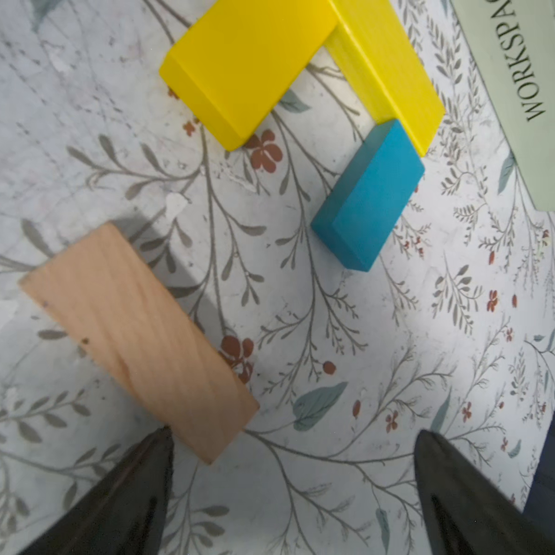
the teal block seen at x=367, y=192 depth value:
5in
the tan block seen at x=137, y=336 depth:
4in
